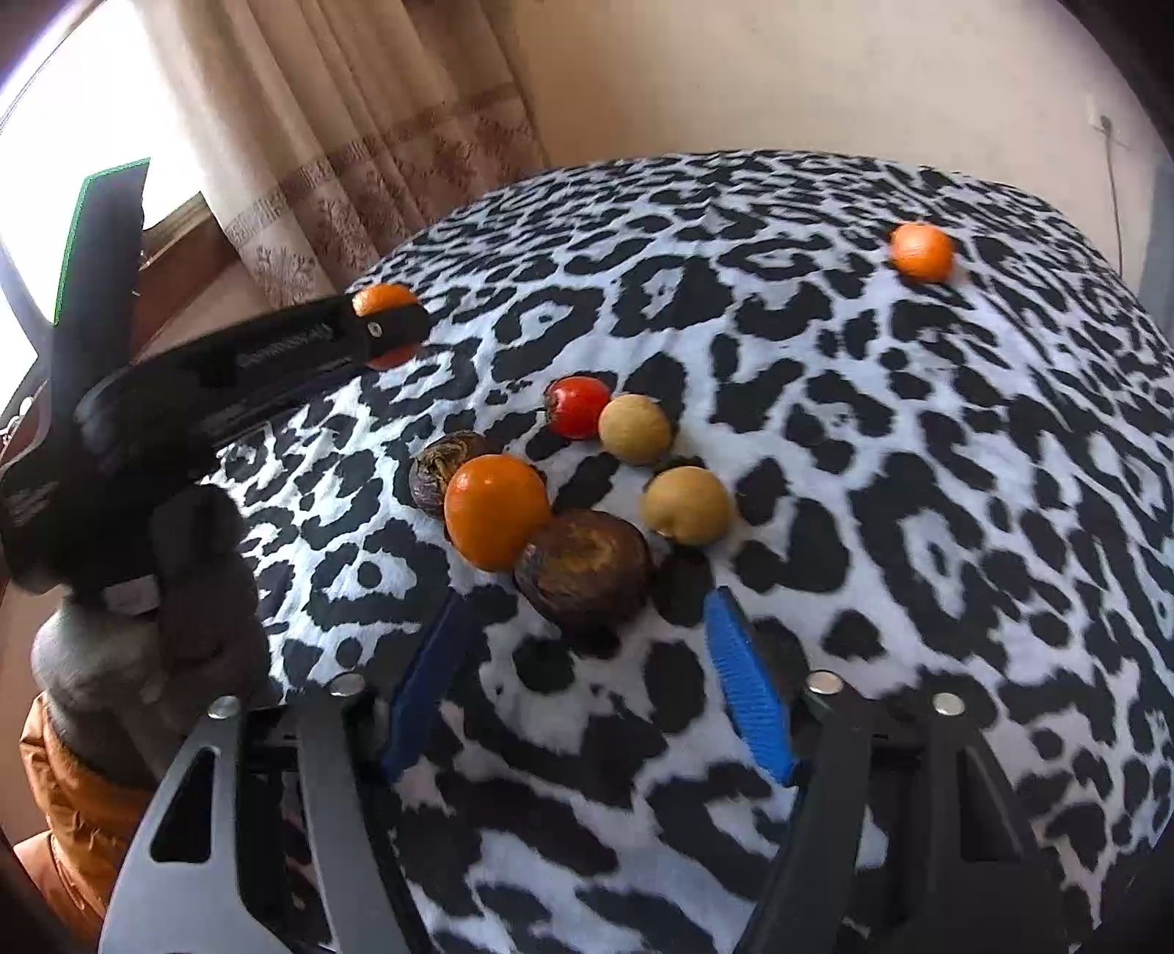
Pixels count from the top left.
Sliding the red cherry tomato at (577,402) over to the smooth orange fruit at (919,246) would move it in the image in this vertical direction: up.
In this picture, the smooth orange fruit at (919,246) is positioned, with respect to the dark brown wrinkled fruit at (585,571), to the right.
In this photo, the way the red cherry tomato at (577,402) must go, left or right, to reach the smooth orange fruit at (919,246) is right.
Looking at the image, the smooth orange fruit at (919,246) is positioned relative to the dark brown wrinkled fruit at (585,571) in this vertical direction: up.
